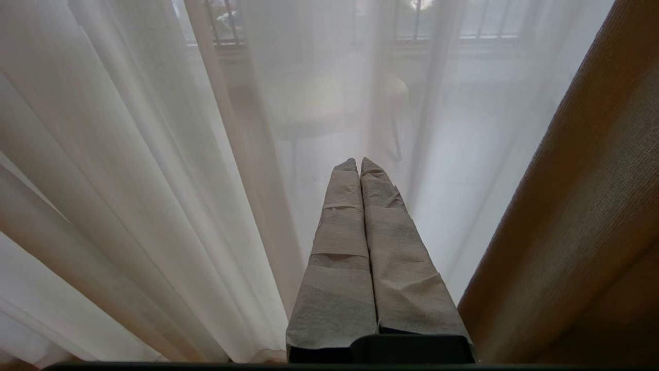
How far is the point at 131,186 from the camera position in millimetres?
472

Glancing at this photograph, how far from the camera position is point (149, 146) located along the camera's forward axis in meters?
0.45

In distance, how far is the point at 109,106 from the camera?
401 mm

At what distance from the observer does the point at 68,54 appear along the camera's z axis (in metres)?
0.36

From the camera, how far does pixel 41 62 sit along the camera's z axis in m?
0.35

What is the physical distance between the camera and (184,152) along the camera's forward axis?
1.543ft

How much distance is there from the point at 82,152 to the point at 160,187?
0.11m

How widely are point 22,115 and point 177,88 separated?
16.5cm

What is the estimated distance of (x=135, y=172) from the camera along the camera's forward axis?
0.46m

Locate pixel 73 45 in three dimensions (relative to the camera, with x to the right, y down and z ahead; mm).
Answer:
(-276, -158, 355)

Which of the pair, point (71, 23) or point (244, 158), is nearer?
point (71, 23)

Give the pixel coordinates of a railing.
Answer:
(453, 31)

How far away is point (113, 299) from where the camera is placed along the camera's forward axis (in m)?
0.55

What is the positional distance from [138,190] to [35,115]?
14.8 cm

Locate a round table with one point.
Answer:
(330,103)

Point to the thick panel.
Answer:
[592, 206]

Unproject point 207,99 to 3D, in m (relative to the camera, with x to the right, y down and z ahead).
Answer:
(-0.157, -0.119, 0.429)

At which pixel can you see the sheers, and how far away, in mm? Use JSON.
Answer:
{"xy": [155, 181], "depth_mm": 487}

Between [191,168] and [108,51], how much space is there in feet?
0.59
